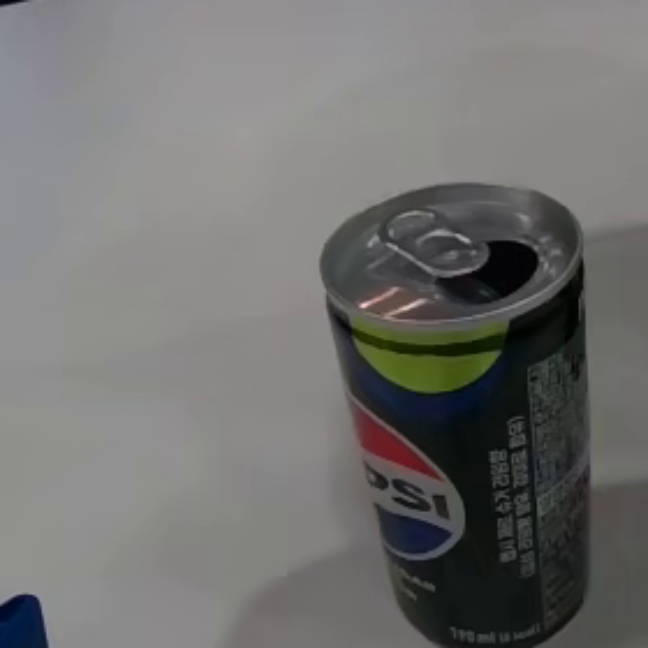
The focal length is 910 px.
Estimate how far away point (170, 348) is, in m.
0.35
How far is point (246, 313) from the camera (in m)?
0.36
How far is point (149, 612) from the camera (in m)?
0.25
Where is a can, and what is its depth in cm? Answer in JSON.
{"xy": [461, 350], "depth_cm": 16.9}
